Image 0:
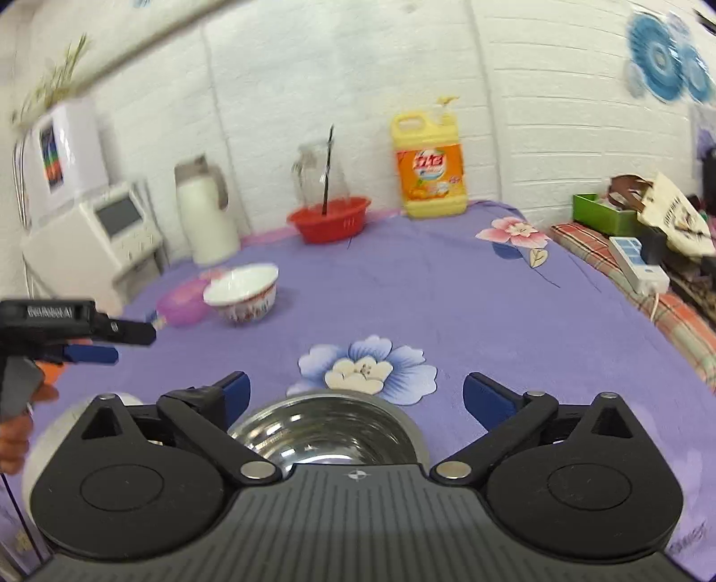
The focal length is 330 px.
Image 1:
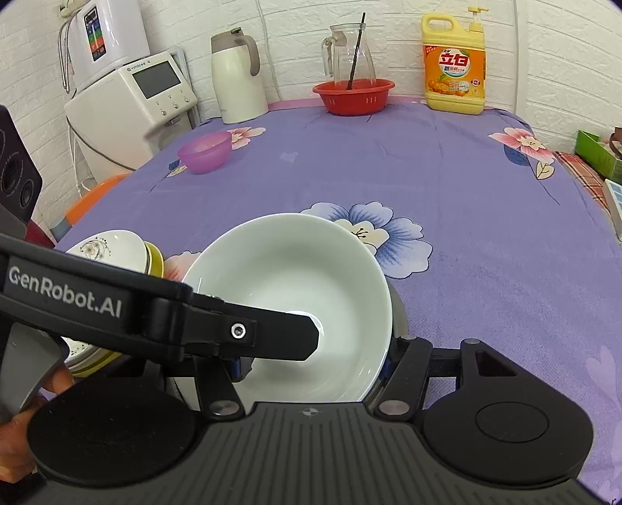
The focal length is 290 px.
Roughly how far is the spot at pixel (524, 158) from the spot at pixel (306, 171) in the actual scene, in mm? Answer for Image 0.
About 535mm.
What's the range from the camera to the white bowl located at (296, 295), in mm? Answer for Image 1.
Maybe 147mm.
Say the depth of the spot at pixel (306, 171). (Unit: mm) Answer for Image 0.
Somewhere near 627mm.
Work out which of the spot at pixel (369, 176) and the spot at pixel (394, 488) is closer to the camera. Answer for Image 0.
Should be the spot at pixel (394, 488).
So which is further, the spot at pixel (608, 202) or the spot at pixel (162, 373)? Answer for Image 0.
The spot at pixel (608, 202), it's more distant.
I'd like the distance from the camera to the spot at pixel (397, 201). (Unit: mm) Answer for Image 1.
296mm from the camera.
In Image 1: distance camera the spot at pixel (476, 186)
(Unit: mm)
The camera is 296mm from the spot at pixel (476, 186).
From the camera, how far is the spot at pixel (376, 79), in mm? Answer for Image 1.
572mm, roughly.
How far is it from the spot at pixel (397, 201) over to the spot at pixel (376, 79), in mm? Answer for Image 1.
roughly 444mm
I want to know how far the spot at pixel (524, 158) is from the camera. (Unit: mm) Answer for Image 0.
Looks like 715mm.
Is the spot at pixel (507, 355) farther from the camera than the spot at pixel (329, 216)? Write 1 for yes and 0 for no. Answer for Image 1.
0
